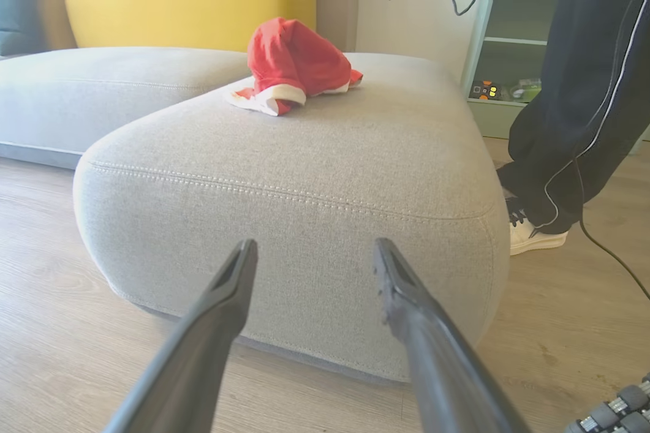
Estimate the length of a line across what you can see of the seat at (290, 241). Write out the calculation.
Actual span: about 55.7 cm
Opposite edges: (114, 291), (498, 183)
Span in the image = sqrt((498 - 114)^2 + (291 - 183)^2) = 399 px
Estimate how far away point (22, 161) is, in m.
1.09
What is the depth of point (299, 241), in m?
0.32
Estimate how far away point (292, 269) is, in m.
0.33
